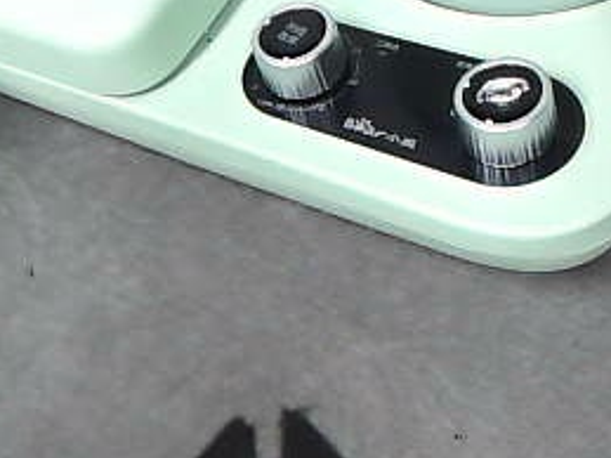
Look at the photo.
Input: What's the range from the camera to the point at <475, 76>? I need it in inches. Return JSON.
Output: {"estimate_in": 14}
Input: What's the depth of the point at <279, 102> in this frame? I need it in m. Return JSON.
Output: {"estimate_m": 0.40}
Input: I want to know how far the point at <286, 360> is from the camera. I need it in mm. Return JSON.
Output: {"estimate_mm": 407}
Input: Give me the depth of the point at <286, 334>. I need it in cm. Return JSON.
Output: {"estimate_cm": 41}
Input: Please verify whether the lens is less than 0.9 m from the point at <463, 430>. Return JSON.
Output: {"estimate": true}
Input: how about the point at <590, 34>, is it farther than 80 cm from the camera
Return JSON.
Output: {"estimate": false}
